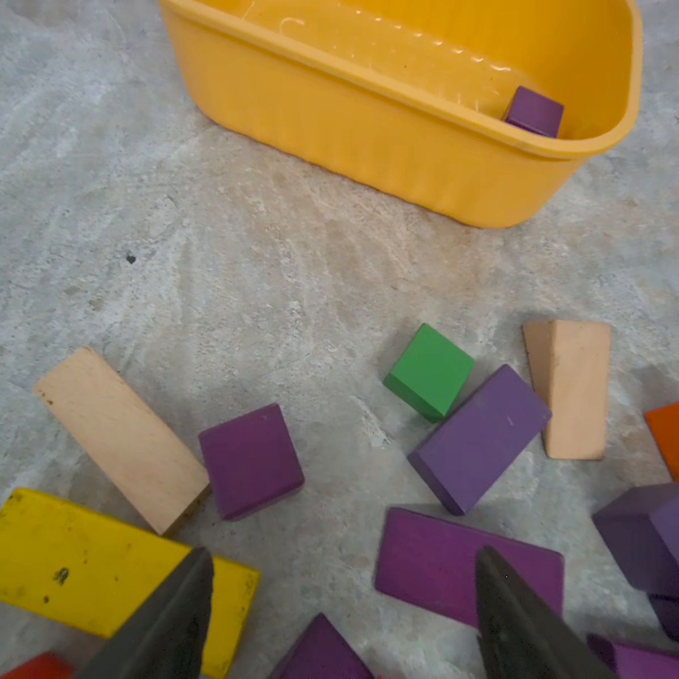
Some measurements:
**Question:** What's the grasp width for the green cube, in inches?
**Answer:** 1.1 inches.

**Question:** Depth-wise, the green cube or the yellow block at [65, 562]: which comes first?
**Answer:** The yellow block.

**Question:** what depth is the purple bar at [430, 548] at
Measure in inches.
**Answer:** 5.7 inches.

